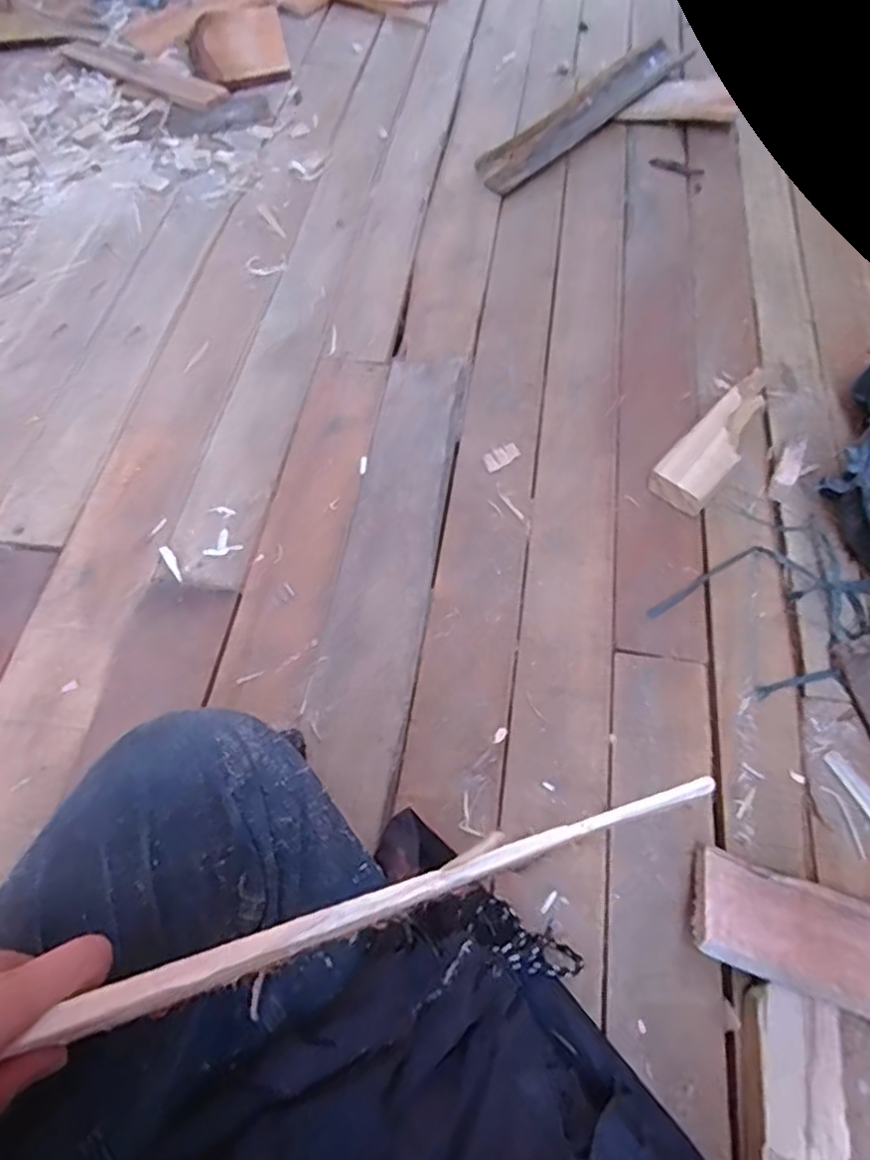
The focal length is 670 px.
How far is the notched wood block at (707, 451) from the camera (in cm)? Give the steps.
Edge pixels: (763, 372), (662, 500)
Actual size ~ 17.8 cm
Apparent size = sqrt((763 - 662)**2 + (500 - 372)**2) = 163 px
Distance = focal length * actual size / apparent size = 670 * 17.8 / 163 = 73.2 cm
